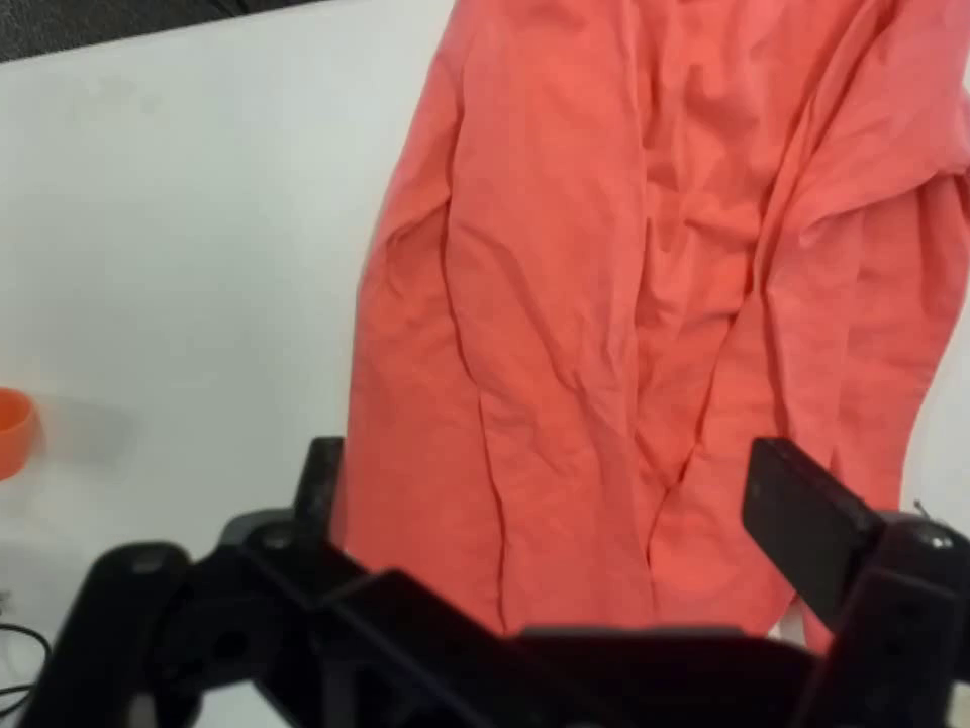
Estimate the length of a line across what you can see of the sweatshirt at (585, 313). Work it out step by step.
Actual span ≈ 36.6 cm
Endpoints: (358, 311), (957, 318)
Apparent span = √((957 - 358)² + (318 - 311)²) = 599 px
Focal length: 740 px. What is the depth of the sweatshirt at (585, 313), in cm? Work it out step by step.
Depth = focal length × actual span / apparent span = 740 × 36.6 / 599 = 45.2 cm
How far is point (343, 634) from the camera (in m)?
0.09
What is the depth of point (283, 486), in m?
0.50
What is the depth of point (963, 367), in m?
0.48
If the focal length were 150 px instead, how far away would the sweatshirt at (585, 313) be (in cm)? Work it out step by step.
Depth = focal length × actual span / apparent span = 150 × 36.6 / 599 = 9.2 cm
